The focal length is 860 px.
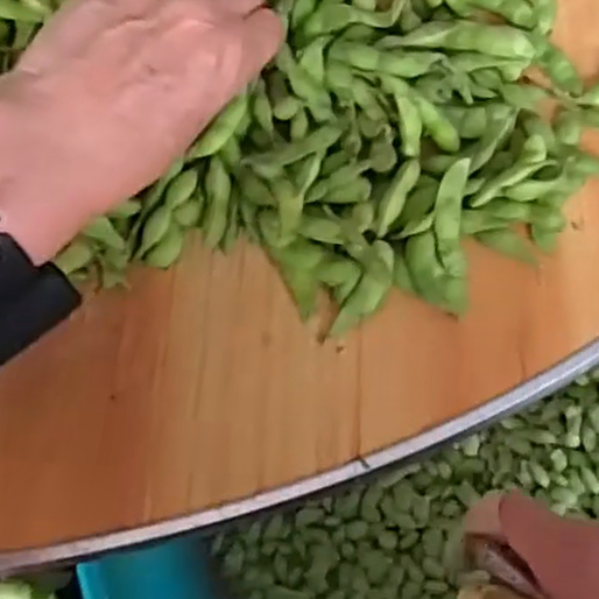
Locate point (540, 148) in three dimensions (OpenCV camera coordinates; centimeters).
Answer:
(11.0, -6.8, 37.7)

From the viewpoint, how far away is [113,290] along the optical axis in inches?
15.71

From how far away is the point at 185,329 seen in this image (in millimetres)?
390

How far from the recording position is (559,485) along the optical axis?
1.697ft

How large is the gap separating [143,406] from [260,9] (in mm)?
176

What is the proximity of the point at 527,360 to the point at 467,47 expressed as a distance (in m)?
0.151

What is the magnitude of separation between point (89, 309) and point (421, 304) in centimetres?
14.4

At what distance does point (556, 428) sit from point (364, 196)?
0.784ft

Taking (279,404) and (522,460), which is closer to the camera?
(279,404)

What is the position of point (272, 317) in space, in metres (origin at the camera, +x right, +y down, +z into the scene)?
(-0.010, 0.007, 0.387)

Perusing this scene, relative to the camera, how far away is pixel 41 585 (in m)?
0.535

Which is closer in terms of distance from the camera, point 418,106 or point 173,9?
point 173,9

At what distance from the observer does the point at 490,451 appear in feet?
1.813

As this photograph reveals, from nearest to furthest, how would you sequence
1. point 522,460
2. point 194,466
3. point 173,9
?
point 173,9
point 194,466
point 522,460

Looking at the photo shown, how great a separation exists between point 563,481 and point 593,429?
0.036 metres

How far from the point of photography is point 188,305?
0.394 m

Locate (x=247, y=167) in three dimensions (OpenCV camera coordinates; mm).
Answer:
(-22, -60, 391)

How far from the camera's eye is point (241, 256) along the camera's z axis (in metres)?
0.398

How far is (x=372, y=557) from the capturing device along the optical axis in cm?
55.4

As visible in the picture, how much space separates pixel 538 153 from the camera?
378 millimetres

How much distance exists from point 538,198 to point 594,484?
0.678 feet

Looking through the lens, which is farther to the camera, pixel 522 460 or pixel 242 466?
pixel 522 460

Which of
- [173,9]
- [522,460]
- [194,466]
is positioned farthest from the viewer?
[522,460]
